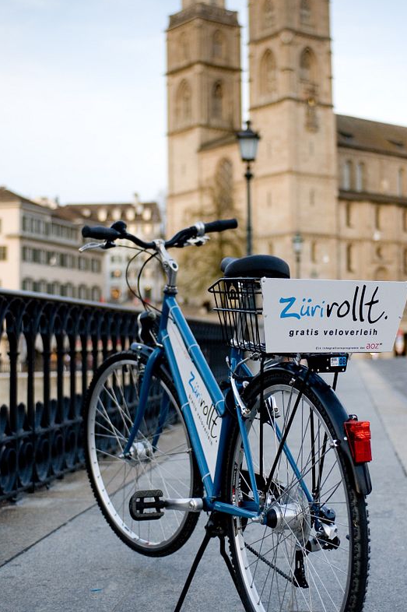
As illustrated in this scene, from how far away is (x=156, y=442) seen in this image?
4268 millimetres

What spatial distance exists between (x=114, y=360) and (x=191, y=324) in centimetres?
713

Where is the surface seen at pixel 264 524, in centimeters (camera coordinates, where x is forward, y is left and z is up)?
(294, -19, -68)

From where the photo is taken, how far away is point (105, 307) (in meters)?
7.03

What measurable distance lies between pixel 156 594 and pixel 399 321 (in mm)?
1395

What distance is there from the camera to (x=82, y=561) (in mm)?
3935

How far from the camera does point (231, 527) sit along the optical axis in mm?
3118

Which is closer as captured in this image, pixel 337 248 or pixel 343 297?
pixel 343 297

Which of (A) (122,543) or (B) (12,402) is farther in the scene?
(B) (12,402)

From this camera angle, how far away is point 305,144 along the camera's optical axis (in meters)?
77.0

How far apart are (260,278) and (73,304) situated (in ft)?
12.0

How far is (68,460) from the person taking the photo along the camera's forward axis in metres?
6.23

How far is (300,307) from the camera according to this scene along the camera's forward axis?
106 inches

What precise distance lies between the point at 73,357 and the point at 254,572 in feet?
11.8

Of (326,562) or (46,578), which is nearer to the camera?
(326,562)

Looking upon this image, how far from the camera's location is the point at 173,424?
4.29 metres

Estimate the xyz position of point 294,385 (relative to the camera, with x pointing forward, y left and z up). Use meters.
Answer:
(2.76, -0.27, -0.23)

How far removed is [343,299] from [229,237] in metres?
64.3

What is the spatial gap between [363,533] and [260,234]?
7478 cm

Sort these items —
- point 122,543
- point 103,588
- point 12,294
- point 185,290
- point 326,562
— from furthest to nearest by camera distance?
1. point 185,290
2. point 12,294
3. point 122,543
4. point 103,588
5. point 326,562

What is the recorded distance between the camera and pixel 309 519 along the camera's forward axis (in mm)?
2754

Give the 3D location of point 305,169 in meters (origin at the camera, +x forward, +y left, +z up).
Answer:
(76.62, -8.44, 11.30)

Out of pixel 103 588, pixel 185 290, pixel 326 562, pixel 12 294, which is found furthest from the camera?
pixel 185 290
